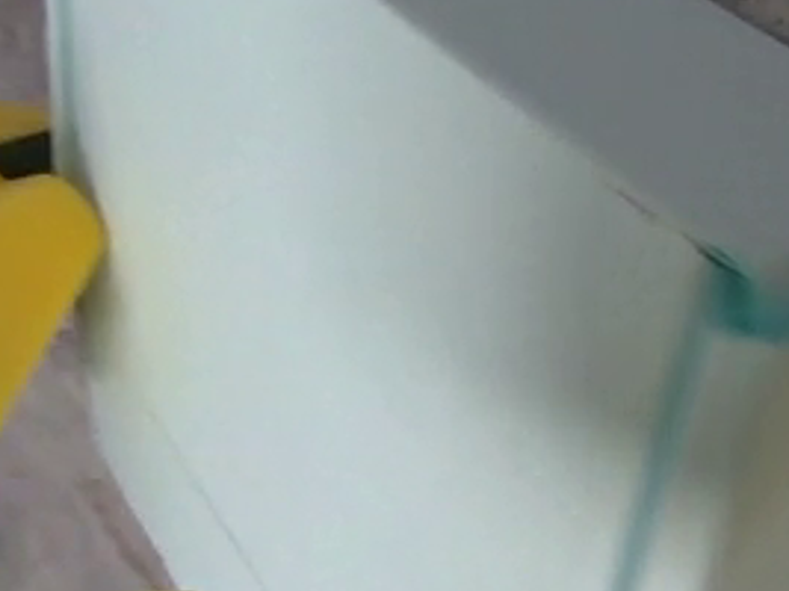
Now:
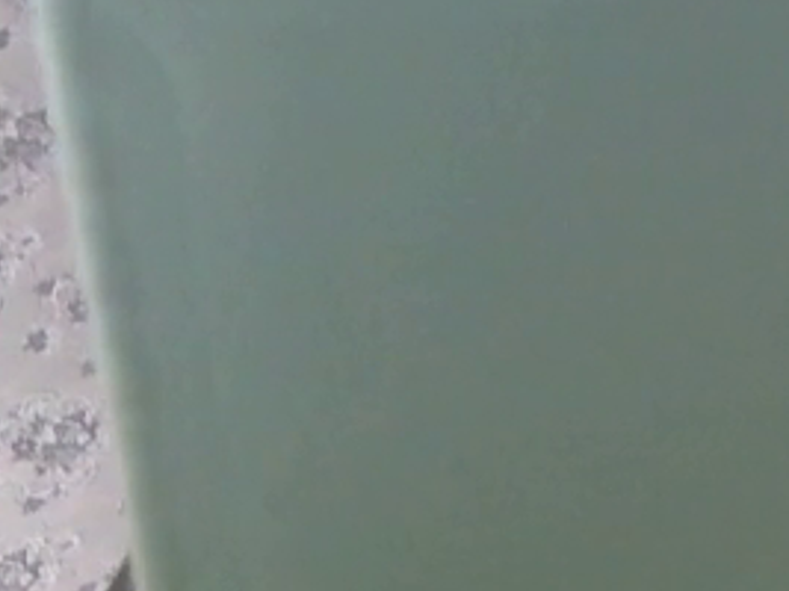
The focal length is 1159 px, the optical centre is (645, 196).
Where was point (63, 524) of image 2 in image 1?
out of view
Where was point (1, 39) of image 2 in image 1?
out of view
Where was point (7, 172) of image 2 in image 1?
out of view
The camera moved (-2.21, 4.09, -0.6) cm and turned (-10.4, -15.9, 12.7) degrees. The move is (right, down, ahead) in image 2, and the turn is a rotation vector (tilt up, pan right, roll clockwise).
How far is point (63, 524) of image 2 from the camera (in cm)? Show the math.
Same point in image 1: out of view, so can't triangulate
Depth by eye ≈ 68.2 cm
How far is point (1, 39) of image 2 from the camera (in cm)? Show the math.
Same point in image 1: out of view, so can't triangulate
Depth by eye ≈ 68.9 cm
